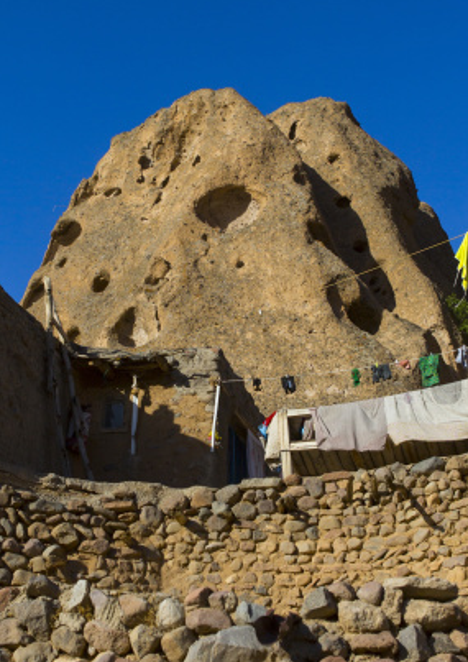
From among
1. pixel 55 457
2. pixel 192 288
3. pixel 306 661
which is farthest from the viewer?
pixel 192 288

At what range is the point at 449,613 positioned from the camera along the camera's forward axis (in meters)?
3.91

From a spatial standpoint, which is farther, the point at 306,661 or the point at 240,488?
the point at 240,488

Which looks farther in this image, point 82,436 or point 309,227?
point 309,227

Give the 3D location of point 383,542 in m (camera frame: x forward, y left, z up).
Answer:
(8.98, -1.42, -2.01)

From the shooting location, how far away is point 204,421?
1470cm

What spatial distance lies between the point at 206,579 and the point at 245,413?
7274 millimetres

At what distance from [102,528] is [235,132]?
87.7 ft

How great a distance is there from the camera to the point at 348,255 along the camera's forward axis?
3597cm

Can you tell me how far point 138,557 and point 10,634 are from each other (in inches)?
226

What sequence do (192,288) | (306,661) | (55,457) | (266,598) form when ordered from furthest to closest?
1. (192,288)
2. (55,457)
3. (266,598)
4. (306,661)

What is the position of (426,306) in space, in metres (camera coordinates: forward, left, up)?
(33.69, -6.85, 0.88)

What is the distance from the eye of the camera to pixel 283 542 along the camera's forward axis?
9.33m

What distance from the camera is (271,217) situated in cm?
3280

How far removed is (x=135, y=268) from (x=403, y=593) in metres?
29.9

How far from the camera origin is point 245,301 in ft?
102

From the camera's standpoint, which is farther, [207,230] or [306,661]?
[207,230]

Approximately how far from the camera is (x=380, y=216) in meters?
36.6

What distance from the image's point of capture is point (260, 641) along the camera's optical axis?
376 centimetres

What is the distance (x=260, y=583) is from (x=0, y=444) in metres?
3.43

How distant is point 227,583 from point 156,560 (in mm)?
843

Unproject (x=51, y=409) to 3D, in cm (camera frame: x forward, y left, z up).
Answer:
(1274, 246, -106)

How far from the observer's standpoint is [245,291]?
31325 mm
